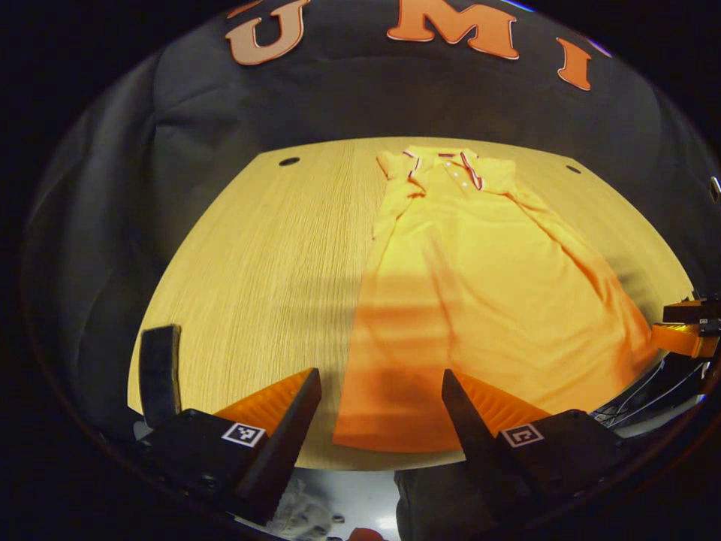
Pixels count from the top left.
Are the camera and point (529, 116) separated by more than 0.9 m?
no
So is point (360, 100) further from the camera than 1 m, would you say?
no
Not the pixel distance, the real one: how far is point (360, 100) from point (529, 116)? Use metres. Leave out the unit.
0.53
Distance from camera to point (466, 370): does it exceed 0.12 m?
yes
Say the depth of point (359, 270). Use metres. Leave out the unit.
0.26
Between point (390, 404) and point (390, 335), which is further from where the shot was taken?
point (390, 335)
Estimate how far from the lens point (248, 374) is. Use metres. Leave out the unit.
0.19
